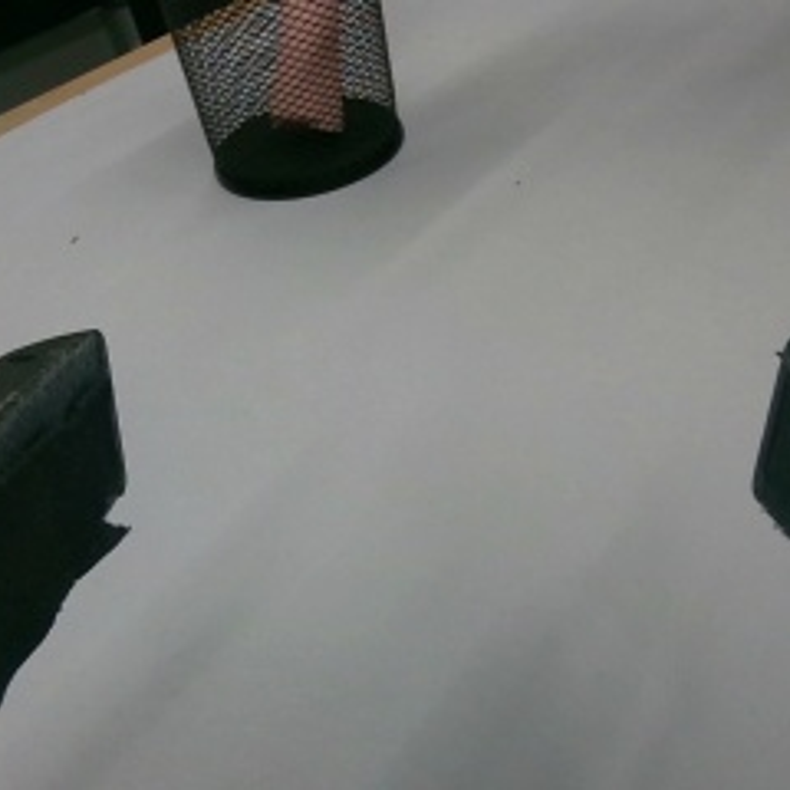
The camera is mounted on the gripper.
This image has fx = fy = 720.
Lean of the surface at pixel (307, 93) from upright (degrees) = 6
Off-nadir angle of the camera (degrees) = 46
